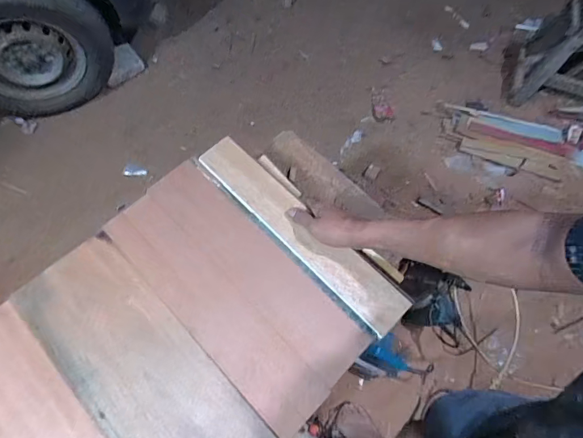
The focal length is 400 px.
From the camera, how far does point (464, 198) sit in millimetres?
1810

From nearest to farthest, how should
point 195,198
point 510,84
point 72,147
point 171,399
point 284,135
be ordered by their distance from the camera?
1. point 171,399
2. point 195,198
3. point 284,135
4. point 72,147
5. point 510,84

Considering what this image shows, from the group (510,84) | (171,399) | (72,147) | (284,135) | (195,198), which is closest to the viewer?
(171,399)

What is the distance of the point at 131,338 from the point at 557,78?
8.879ft

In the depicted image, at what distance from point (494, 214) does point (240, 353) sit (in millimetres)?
396

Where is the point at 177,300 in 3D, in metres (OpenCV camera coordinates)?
(-0.177, 0.126, 0.613)

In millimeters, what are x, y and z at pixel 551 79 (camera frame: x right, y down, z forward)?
(1530, -819, 2333)

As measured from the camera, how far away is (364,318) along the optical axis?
0.61 meters

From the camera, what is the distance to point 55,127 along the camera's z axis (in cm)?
180.7

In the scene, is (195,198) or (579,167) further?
(579,167)

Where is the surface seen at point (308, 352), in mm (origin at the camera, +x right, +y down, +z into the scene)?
(25, 197, 583)

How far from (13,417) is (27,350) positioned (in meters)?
0.09

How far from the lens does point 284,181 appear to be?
719 mm

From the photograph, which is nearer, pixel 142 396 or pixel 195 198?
pixel 142 396

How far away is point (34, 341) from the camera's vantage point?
1.916ft

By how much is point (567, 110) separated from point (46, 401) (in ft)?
9.15

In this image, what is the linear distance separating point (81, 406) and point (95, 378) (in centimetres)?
3.8

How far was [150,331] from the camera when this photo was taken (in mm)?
594

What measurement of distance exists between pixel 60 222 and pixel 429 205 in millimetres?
1673

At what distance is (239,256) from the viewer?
0.65 m

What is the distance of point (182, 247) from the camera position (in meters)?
0.65

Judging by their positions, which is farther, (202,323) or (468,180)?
(468,180)

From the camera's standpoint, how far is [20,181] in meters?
1.74
